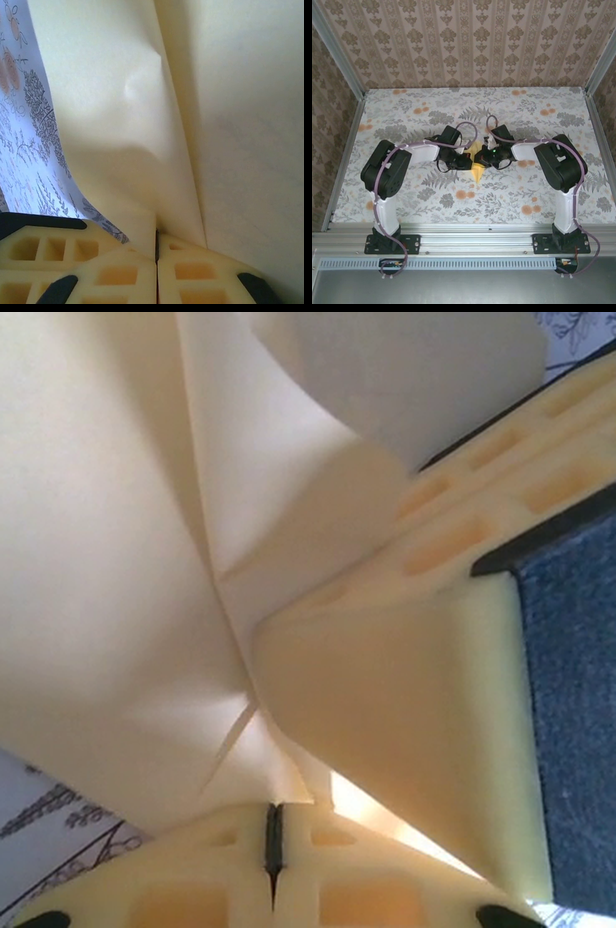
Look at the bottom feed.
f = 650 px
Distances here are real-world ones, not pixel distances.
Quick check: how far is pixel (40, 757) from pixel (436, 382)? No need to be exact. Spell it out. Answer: eight centimetres
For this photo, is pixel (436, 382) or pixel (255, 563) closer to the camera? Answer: pixel (255, 563)
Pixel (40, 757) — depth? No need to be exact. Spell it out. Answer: seven centimetres
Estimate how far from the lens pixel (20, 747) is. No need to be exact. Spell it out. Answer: seven centimetres
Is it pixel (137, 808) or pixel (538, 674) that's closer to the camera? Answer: pixel (538, 674)
